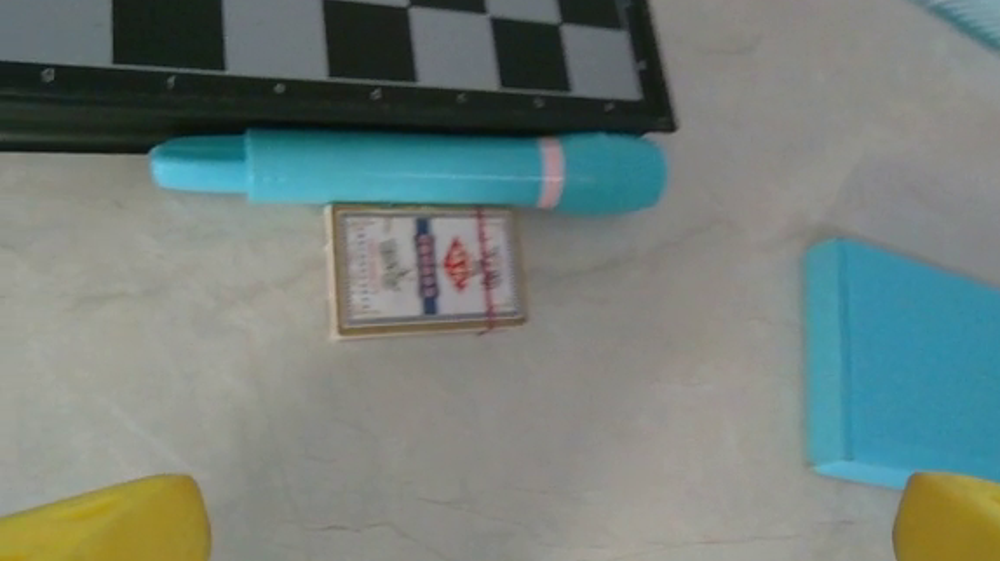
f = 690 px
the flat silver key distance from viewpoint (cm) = No flat silver key visible
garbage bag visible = No
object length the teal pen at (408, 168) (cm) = 23.5
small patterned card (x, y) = (425, 272)
